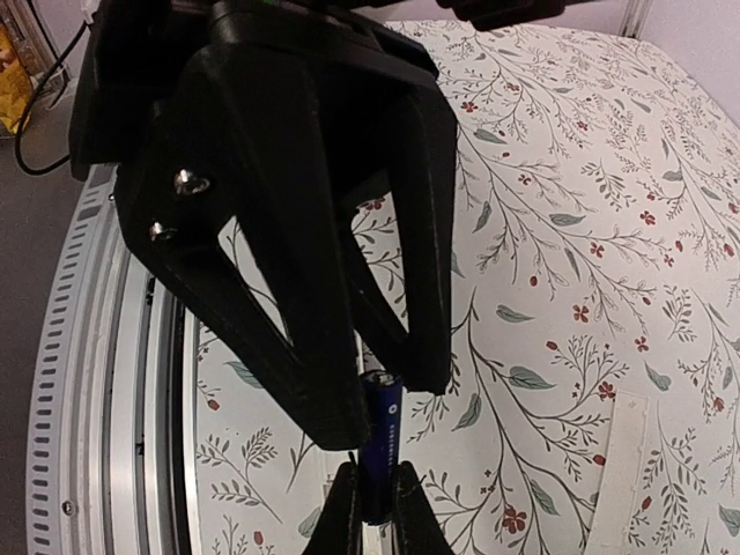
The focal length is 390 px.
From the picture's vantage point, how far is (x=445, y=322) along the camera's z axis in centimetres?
9.7

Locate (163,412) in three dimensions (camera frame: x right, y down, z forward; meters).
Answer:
(-0.137, 0.091, 0.225)

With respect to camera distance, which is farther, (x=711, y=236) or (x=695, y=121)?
(x=695, y=121)

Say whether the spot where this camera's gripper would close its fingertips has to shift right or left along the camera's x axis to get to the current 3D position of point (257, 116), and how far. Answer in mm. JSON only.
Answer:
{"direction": "left", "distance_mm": 19}

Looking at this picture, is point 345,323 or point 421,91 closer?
point 345,323

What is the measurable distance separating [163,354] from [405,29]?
49.0cm

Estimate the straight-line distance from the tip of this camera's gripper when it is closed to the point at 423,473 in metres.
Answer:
0.130

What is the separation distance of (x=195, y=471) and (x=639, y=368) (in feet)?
0.992

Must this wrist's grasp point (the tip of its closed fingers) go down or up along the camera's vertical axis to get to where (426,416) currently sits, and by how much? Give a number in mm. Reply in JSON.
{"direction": "down", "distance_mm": 32}

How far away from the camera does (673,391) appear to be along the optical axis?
0.708 ft

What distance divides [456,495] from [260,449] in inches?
4.61

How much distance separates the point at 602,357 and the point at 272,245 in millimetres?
251

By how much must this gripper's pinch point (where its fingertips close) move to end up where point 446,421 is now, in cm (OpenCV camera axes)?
(4.3, 3.4, 12.6)

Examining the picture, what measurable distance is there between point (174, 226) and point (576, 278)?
10.56 inches

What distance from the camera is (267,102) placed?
2.28 inches

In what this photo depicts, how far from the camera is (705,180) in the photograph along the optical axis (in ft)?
1.056

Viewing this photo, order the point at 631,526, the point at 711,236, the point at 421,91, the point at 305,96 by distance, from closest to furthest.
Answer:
the point at 305,96 < the point at 421,91 < the point at 631,526 < the point at 711,236

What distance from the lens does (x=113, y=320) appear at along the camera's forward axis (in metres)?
0.256

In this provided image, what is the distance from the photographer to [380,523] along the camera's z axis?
0.089 meters

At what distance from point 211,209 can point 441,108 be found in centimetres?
6.6

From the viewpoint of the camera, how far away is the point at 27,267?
28.4 cm

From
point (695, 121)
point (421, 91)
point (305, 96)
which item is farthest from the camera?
point (695, 121)

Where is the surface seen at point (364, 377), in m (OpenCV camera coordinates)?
(-0.001, 0.023, 0.085)

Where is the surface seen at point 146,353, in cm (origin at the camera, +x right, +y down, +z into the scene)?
(-16.0, 5.6, 24.5)

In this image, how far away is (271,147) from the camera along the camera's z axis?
5.8cm

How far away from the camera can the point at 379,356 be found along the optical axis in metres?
0.112
